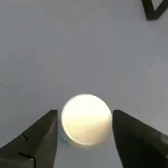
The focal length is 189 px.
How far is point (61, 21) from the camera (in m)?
0.185
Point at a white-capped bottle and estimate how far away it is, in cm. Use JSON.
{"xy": [85, 120], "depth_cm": 9.7}
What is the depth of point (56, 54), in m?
0.175
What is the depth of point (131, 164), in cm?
8.2
